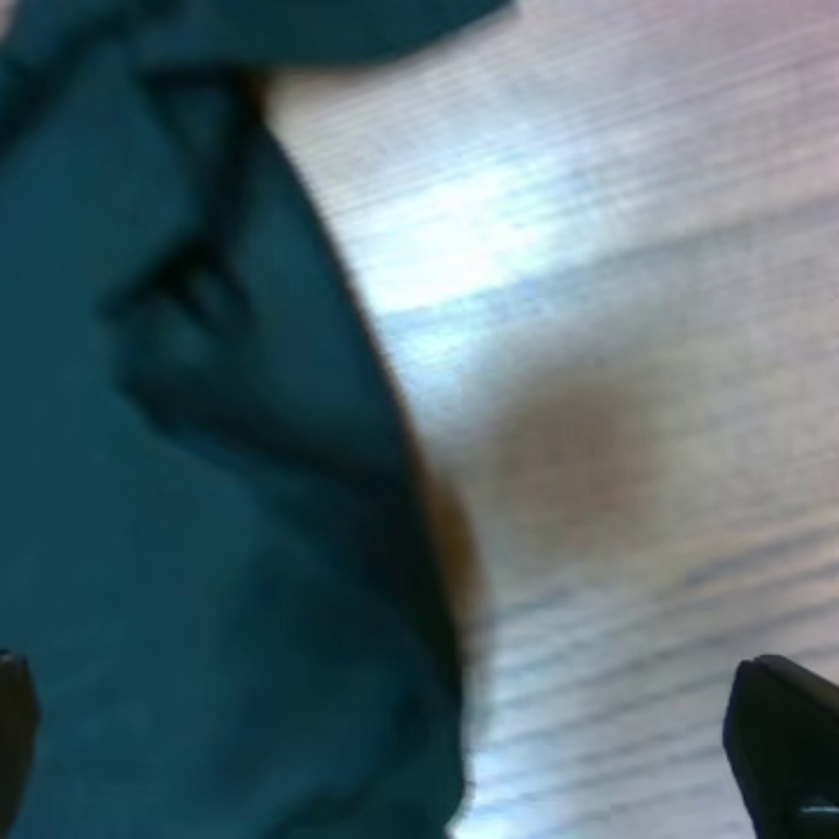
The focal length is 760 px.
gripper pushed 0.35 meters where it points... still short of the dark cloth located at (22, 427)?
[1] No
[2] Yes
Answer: [1] No
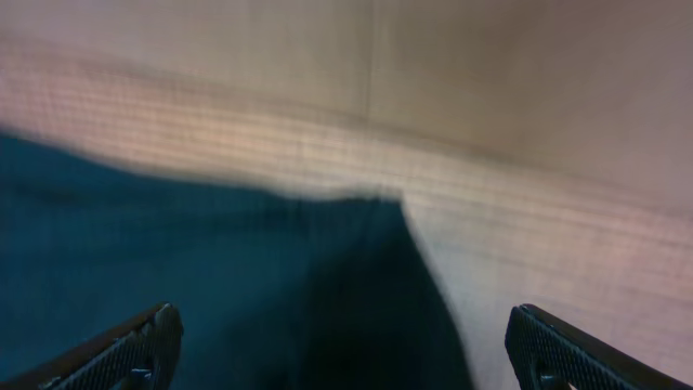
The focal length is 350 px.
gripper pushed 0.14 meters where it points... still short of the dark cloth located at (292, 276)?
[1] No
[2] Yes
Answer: [1] No
